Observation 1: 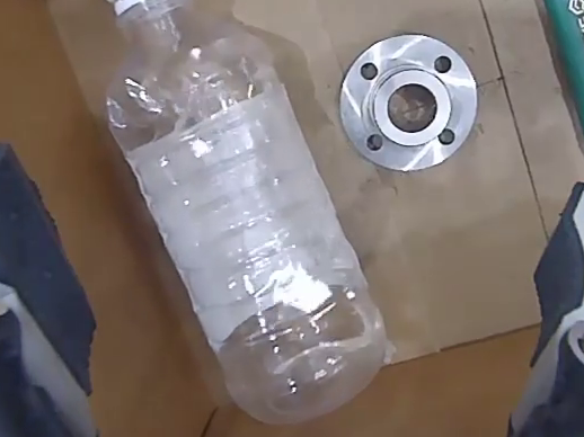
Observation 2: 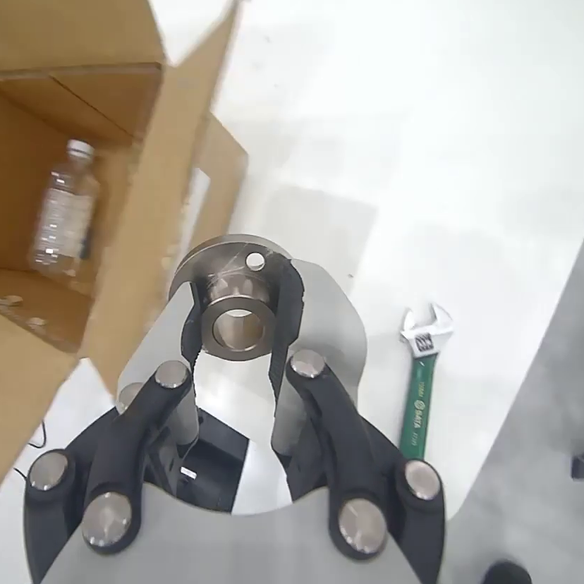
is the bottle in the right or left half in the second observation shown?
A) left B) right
A)
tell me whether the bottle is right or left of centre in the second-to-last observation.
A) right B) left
B)
